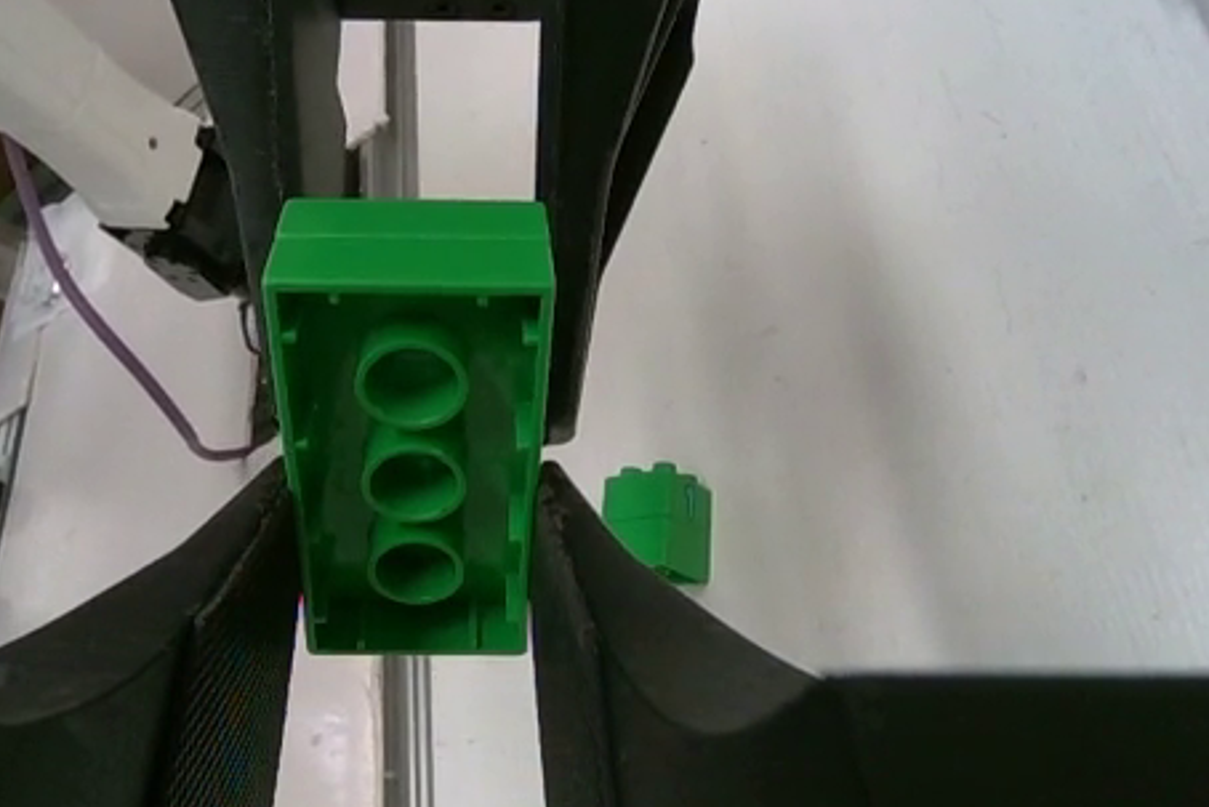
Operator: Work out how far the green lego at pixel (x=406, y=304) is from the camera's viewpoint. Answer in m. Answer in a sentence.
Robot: Relative to the camera, the green lego at pixel (x=406, y=304) sits at a depth of 0.119 m.
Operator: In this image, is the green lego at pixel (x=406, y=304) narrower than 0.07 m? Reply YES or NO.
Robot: YES
